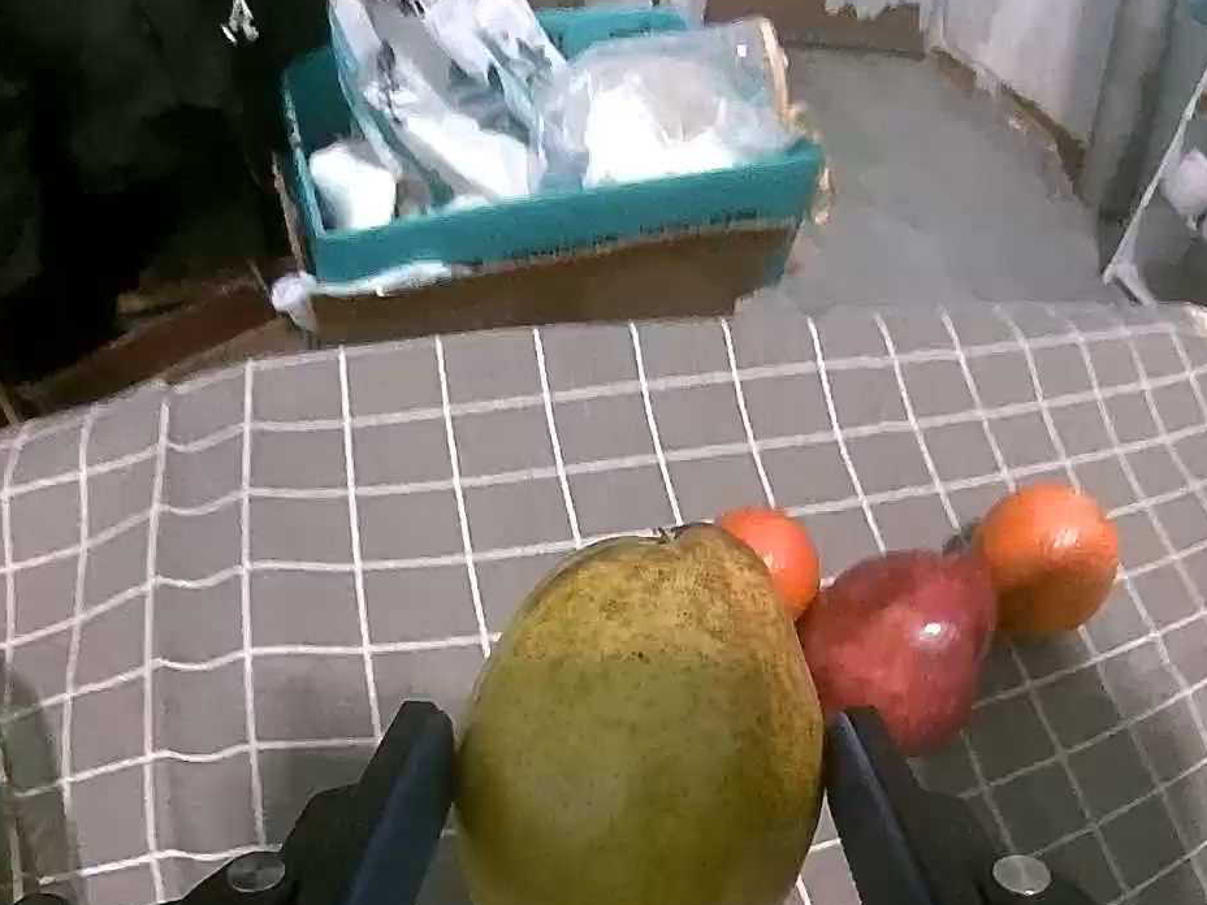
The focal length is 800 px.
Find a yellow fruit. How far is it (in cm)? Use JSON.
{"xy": [641, 732], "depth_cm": 9.3}
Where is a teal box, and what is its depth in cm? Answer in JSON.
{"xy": [765, 193], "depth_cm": 51.4}
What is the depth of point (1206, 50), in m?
0.960
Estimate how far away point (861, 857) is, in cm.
8.9
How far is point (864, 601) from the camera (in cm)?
23.8
